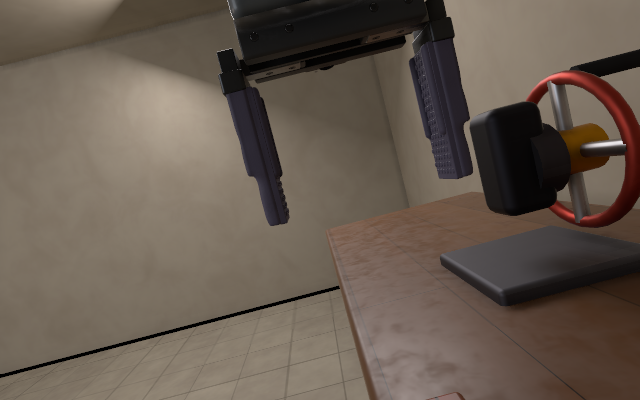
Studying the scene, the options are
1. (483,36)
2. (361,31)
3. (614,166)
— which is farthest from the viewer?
(483,36)

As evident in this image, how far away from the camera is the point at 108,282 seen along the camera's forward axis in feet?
10.67

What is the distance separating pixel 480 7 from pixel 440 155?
1.50 meters

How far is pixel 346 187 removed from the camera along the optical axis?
3.25 m

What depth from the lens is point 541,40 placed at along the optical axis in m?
1.13

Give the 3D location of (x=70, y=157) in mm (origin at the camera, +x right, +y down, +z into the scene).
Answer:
(-2178, -371, 3166)

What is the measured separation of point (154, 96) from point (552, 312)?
11.101 ft

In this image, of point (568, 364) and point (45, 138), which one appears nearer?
point (568, 364)

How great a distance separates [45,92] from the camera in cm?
312.2

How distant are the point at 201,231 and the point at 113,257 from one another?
81.7cm

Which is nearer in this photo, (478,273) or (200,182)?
(478,273)

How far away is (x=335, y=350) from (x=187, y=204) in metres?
1.87

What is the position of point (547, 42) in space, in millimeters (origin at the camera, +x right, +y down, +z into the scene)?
(692, -479, 1103)

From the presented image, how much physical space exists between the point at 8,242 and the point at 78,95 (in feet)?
4.73

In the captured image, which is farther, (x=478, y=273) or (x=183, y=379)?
(x=183, y=379)

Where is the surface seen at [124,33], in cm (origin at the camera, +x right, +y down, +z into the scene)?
(-166.5, -141.8, 308.9)

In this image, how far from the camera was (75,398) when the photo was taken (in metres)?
2.41

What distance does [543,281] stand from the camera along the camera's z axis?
1.488 feet

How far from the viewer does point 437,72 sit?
193 millimetres

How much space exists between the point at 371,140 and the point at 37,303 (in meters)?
3.32

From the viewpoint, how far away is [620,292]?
1.366 ft

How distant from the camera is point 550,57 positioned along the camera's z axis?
1107 millimetres

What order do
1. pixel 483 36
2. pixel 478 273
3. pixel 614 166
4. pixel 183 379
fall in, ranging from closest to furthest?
pixel 478 273
pixel 614 166
pixel 483 36
pixel 183 379
